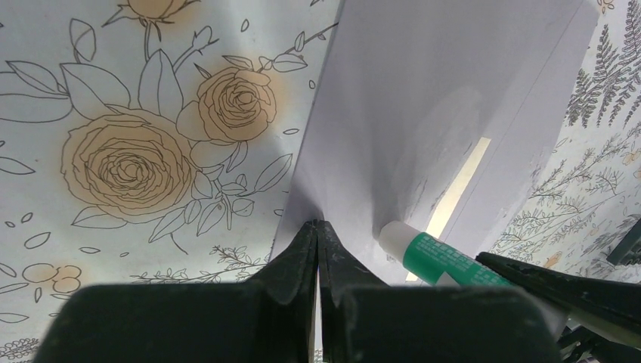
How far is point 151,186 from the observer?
11.3 centimetres

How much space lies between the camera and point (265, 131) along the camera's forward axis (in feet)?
0.39

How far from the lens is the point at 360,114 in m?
0.13

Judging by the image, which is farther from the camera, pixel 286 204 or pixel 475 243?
pixel 475 243

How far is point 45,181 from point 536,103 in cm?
21.4

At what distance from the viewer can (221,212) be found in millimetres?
130

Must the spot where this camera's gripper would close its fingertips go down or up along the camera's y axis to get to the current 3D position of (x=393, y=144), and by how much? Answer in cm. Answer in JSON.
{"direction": "up", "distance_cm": 3.7}

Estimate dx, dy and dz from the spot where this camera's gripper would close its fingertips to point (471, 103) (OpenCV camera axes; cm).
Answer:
(7.2, -5.7, 0.2)

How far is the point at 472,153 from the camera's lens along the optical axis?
16.9 cm

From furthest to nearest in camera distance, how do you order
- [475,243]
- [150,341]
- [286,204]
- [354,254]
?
[475,243] → [354,254] → [286,204] → [150,341]

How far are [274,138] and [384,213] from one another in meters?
0.07

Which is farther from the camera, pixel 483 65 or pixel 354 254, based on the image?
pixel 354 254

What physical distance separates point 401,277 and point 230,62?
0.16 meters

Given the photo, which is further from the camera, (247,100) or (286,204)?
(286,204)

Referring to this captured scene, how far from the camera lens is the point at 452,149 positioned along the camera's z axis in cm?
16.2

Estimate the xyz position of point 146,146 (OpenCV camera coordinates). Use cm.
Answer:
(-5.8, -1.3, 10.6)

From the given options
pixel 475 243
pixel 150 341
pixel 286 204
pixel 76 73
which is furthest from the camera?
pixel 475 243

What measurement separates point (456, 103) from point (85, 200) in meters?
0.15

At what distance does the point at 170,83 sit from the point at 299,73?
1.65 inches

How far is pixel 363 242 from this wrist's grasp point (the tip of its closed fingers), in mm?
34

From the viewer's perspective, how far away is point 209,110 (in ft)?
0.35

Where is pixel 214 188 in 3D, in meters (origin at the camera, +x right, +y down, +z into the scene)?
(-0.041, 0.001, 0.123)

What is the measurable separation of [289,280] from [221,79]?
6.8cm

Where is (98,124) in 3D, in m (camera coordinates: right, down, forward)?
(-0.068, -0.018, 0.097)

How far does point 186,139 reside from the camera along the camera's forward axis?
110mm

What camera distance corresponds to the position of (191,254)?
13.4 centimetres

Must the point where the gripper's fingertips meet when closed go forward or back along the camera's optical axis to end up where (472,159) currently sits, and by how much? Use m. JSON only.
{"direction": "forward", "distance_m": 0.022}
